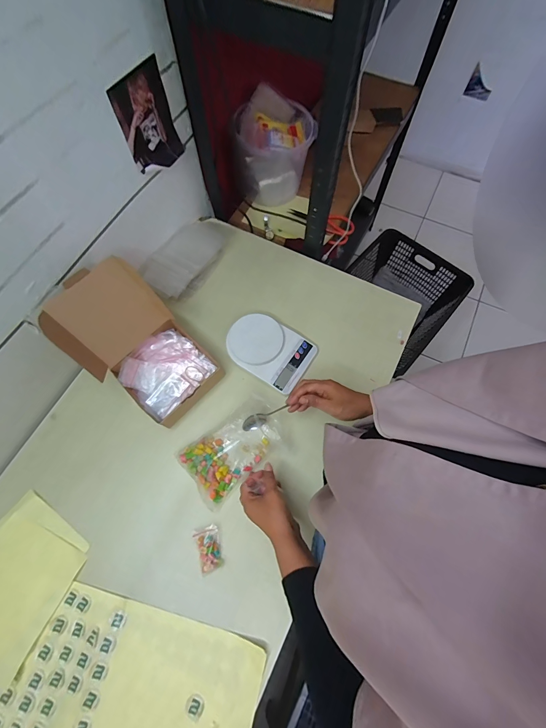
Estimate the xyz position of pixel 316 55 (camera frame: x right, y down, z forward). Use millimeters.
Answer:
(61, -433, 450)

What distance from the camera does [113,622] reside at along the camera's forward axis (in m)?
0.536

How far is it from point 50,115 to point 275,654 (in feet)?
2.845

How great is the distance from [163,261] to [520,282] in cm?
206.6

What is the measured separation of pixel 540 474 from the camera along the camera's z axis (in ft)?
0.654

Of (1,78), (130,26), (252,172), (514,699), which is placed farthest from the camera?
(252,172)

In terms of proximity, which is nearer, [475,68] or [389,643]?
[389,643]

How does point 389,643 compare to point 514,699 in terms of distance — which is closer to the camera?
point 514,699

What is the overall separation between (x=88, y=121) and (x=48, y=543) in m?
0.698

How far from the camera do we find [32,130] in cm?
41.4

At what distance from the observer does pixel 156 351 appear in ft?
2.159

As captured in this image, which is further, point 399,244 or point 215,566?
point 399,244

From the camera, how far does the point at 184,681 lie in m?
0.515

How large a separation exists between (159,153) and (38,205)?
0.836 ft

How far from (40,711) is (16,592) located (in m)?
0.178

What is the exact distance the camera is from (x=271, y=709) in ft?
3.451

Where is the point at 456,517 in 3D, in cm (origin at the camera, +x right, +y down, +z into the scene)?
(12.1, 10.2, 21.1)

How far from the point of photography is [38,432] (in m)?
0.648

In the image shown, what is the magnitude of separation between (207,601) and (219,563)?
0.201 feet

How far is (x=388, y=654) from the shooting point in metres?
0.198

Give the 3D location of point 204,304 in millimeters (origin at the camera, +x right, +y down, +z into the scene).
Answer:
(-172, -149, 807)

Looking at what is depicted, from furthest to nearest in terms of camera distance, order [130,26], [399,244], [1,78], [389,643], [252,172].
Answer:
1. [399,244]
2. [252,172]
3. [130,26]
4. [1,78]
5. [389,643]

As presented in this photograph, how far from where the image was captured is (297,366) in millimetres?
681
